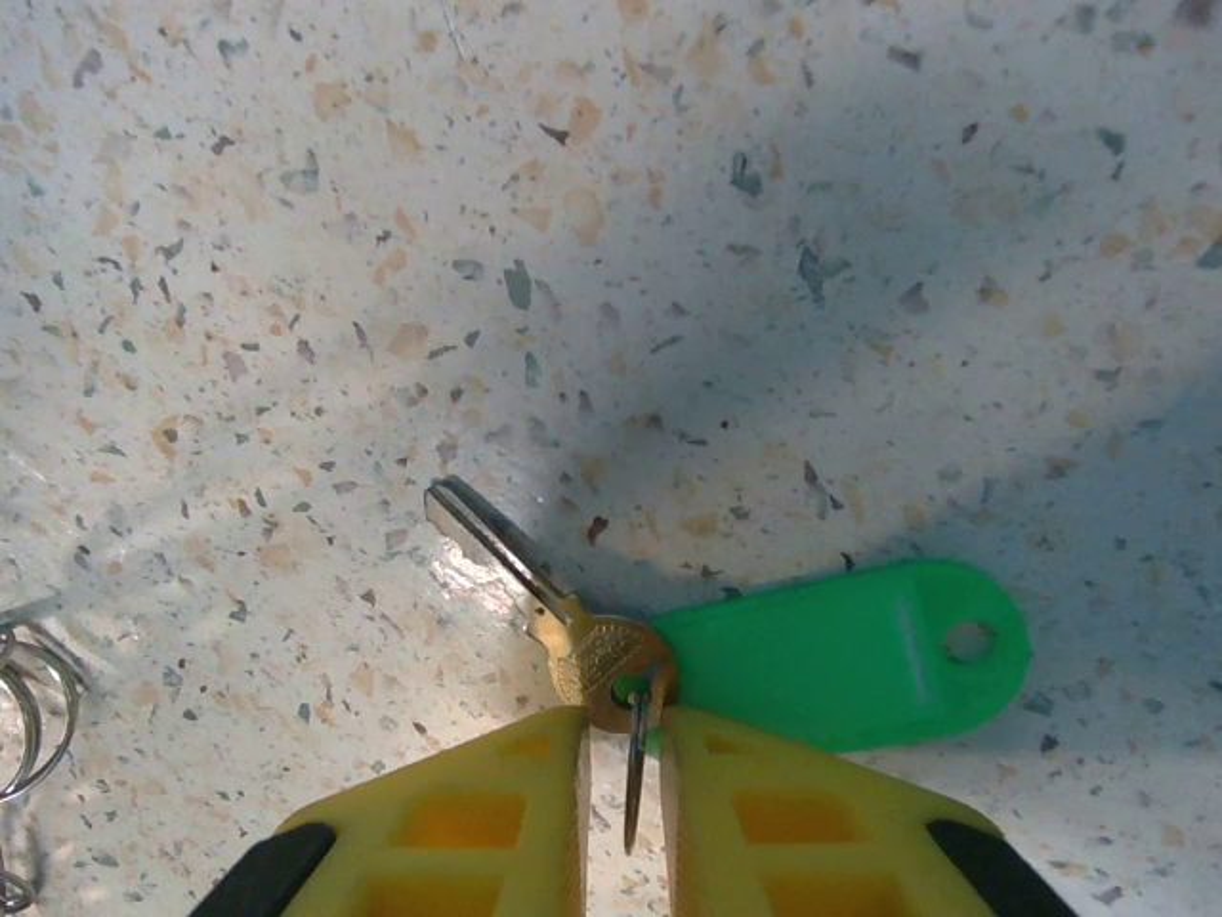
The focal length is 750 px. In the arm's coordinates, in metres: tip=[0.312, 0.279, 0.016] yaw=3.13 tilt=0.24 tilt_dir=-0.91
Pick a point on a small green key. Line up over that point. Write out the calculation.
Small green key: at (802, 660)
Where the gripper would land: (625, 742)
Error right in the image ≈ 0.021 m
Error up in the image ≈ 0.012 m
Image right, in the arm's axes = (cos(yaw), sin(yaw)) = (cos(3.13), sin(3.13)) = (-1.000, 0.012)
Image up, in the arm's axes = (-sin(yaw), cos(yaw)) = (-0.012, -1.000)
Move = error right × image right + error up × image up = 0.021 × (-1.000, 0.012) + 0.012 × (-0.012, -1.000) = (-0.021, -0.012) m
New position = tip + move = (0.312, 0.279) + (-0.021, -0.012) = (0.291, 0.267) m
Length of the move = √((-0.021)² + (-0.012)²) = 0.024 m
Lined up already (within 0.02 m)? 0.024 ≥ 0.02, so no
